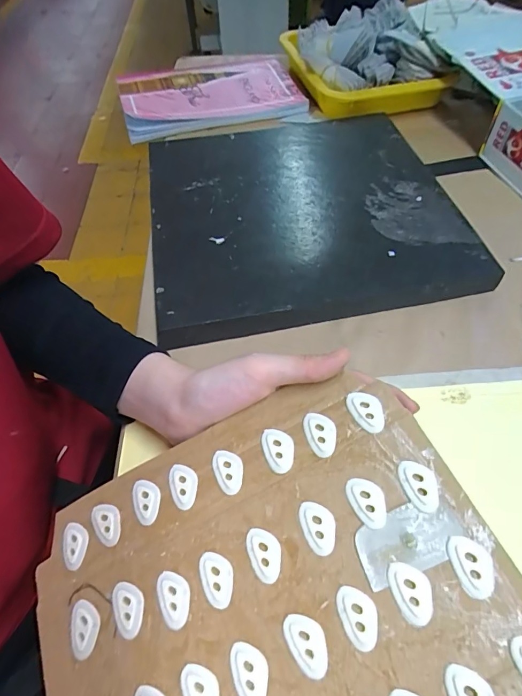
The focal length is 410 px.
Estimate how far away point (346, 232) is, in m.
0.418
